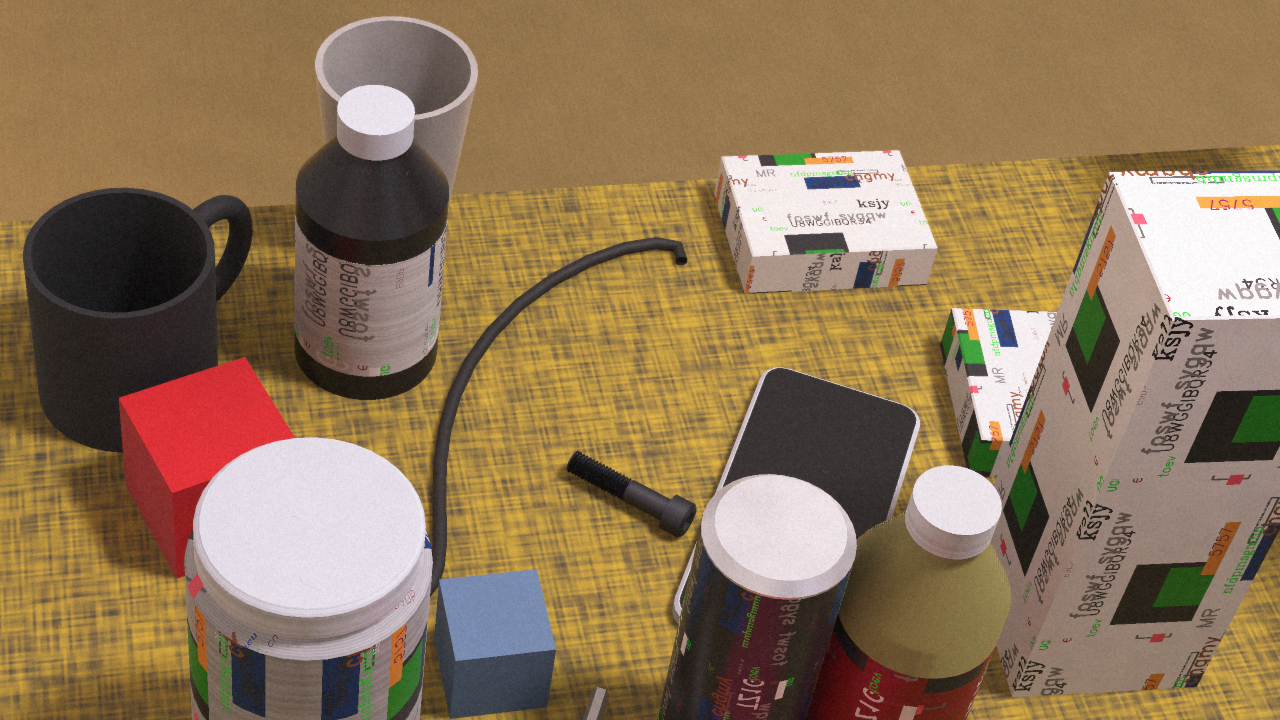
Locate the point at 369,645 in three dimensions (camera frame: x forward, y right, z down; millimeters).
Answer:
(686, -85, 89)

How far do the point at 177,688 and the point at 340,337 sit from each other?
0.538 ft

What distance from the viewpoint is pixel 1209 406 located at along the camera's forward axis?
0.746 m

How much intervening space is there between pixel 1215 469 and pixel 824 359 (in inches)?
9.56

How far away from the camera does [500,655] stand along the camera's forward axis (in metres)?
0.803

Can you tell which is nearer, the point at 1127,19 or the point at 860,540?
the point at 860,540

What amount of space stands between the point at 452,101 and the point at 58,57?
1172 mm

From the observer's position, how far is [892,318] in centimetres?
100.3

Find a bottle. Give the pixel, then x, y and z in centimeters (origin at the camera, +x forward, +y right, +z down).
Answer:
(369,251), at (86.7, -10.7, -4.3)

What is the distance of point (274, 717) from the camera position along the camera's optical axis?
704 millimetres

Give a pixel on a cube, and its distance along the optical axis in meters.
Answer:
(494, 643), 0.807 meters

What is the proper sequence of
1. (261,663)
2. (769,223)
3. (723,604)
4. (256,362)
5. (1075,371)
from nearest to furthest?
1. (261,663)
2. (723,604)
3. (1075,371)
4. (256,362)
5. (769,223)

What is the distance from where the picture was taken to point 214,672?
2.307 ft

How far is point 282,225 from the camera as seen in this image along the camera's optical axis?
0.997 meters

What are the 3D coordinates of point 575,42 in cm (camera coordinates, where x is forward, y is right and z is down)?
(213.5, -6.3, -30.9)

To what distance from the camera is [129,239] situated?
0.905 m

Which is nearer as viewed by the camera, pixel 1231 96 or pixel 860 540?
pixel 860 540

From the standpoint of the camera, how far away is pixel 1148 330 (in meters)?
0.728

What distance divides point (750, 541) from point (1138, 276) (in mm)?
157
